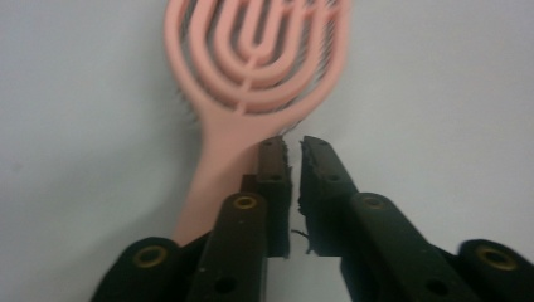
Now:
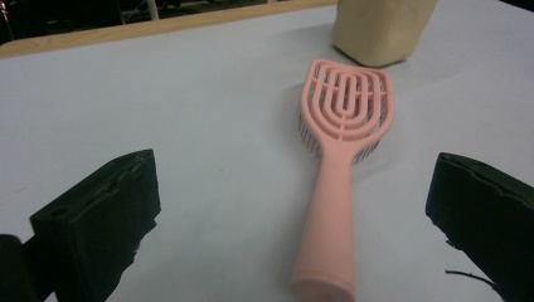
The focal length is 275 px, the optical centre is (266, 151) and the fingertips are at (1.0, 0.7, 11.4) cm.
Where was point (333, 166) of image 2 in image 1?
[216, 169]
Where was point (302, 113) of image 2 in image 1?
[168, 54]
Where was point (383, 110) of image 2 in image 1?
[328, 45]
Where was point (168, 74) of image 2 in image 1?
out of view
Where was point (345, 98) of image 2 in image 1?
[261, 18]
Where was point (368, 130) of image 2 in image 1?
[295, 90]
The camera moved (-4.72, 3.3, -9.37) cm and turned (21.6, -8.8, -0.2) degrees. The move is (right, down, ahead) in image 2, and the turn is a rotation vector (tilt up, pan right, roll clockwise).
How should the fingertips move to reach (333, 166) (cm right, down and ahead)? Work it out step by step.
Same point in image 1: (216, 169)
Lens distortion: small
With the camera's turn undone = (216, 169) rotated by (-21.6, 8.8, 0.2) degrees = (256, 280)
Shift in y = 280 - 166 = 114 px
Pixels from centre = 280 - 151 = 129 px
Depth = (focal length * move down - pixels from centre * move ahead) / shift = (275 * 3.3 - 129 * (-9.37)) / 114 = (907.5 - (-1208.73)) / 114 = 2116.23 / 114 = 18.6 cm
Right of the camera = (x - centre x) * depth / focal length = (333 - 266) * 18.6 / 275 = 4.5 cm
Down from the camera = (y - centre y) * depth / focal length = (166 - 151) * 18.6 / 275 = 1.0 cm
From the fingertips = (right, down, depth) - fingertips = (4.5, 1.0, 18.6) - (1.0, 0.7, 11.4) = (3.5, 0.3, 7.2) cm
Between the fingers? no
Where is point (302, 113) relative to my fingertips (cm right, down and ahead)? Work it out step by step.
Same point in image 1: (168, 54)
Lens distortion: small
With the camera's turn undone = (168, 54) rotated by (-21.6, 8.8, 0.2) degrees = (218, 163)
Shift in x = 218 - 302 = -84 px
Pixels from centre = 218 - 266 = -48 px
Depth = (focal length * move right - pixels from centre * move ahead) / shift = (275 * (-4.72) - (-48) * (-9.37)) / (-84) = (-1298 - 449.76) / (-84) = -1747.76 / (-84) = 20.8 cm
Right of the camera = (x - centre x) * depth / focal length = (302 - 266) * 20.8 / 275 = 2.7 cm
Down from the camera = (y - centre y) * depth / focal length = (113 - 151) * 20.8 / 275 = -2.9 cm
From the fingertips = (right, down, depth) - fingertips = (2.7, -2.9, 20.8) - (1.0, 0.7, 11.4) = (1.7, -3.6, 9.4) cm
Between the fingers? no
